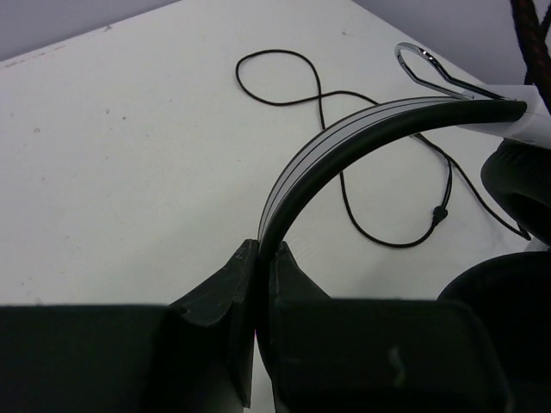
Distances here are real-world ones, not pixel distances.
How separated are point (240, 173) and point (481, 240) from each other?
0.318m

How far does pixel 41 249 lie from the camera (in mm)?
356

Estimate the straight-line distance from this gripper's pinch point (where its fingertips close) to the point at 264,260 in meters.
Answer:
0.031

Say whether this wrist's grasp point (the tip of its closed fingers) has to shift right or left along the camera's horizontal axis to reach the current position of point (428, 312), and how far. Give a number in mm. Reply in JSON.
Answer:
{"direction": "right", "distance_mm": 21}

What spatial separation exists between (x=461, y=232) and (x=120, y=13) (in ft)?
2.094

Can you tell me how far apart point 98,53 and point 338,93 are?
1.259 ft

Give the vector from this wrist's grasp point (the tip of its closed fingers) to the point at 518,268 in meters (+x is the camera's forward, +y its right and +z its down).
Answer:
(0.029, 0.135, 0.014)

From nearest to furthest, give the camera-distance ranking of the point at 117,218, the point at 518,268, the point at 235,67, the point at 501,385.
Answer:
the point at 501,385, the point at 518,268, the point at 117,218, the point at 235,67

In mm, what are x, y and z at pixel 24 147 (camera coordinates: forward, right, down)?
(420, -320, -80)

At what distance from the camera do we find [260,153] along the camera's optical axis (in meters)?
0.455

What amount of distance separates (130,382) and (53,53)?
636 mm

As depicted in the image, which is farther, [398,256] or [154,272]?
[398,256]

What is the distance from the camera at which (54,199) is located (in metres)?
0.388

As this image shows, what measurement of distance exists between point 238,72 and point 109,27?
0.783 feet

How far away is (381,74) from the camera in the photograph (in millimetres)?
573

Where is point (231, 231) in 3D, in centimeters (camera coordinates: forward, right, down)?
(39.2, -5.4, 2.3)

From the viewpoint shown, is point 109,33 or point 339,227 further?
point 109,33

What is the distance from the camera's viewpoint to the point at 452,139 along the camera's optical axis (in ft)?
1.669

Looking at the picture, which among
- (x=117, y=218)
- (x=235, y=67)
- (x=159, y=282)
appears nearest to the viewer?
(x=159, y=282)

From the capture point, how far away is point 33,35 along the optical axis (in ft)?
1.655

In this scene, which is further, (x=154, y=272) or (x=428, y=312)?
(x=154, y=272)

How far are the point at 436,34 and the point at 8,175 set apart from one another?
2.443 ft

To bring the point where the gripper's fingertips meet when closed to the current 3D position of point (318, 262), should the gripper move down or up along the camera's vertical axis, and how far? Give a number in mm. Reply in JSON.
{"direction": "down", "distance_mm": 43}

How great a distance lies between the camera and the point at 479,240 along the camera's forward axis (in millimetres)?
422

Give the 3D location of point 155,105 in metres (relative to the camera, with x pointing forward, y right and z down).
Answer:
(0.480, -0.175, -0.151)

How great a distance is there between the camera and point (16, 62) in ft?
1.619

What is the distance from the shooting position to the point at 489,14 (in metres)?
0.576
